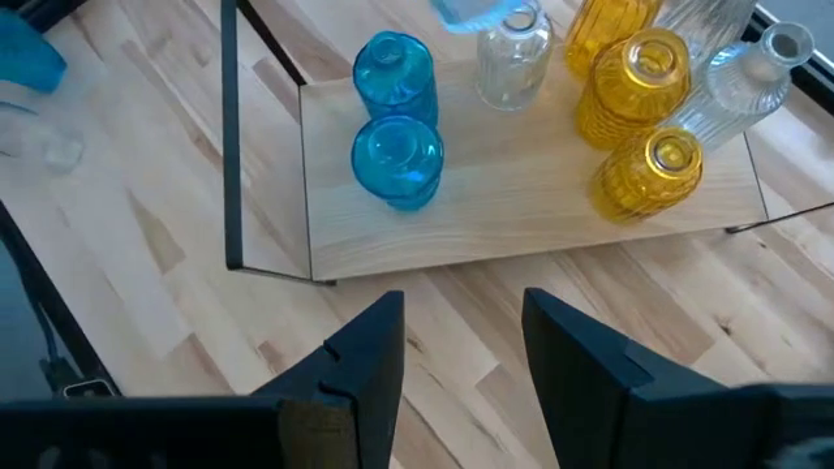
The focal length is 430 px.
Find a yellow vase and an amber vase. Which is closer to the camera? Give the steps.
Yellow vase: at (647, 176), depth: about 29.1 cm
Amber vase: at (609, 20), depth: about 33.0 cm
Compare the depths: 29.1 < 33.0
Closer: yellow vase
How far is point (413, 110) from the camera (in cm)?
33.7
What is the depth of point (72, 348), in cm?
43.8
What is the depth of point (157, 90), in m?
0.489
